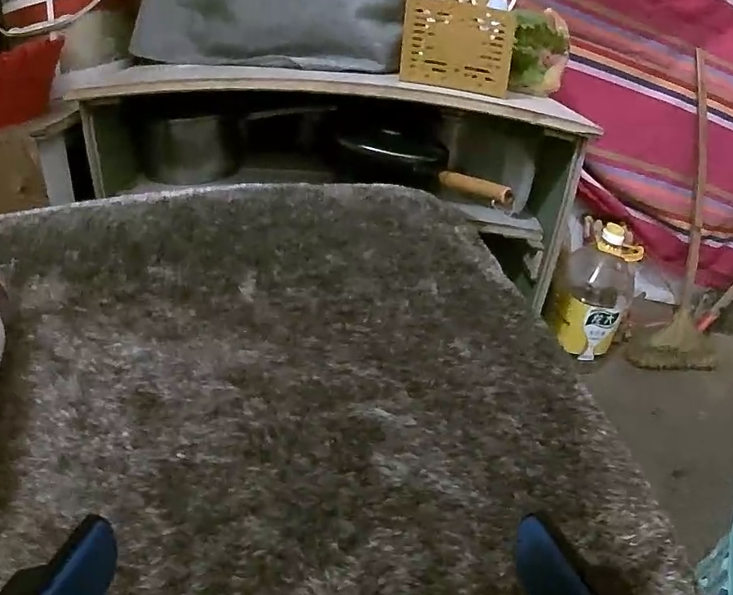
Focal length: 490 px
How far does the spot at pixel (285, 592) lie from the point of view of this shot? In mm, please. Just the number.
131
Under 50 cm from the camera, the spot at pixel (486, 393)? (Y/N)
Y.
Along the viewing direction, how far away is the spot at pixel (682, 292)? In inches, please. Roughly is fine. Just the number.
45
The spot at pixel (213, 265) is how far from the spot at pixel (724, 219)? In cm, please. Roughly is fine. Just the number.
138
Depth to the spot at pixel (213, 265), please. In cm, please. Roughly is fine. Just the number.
29
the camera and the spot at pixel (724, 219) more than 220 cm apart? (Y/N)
N.
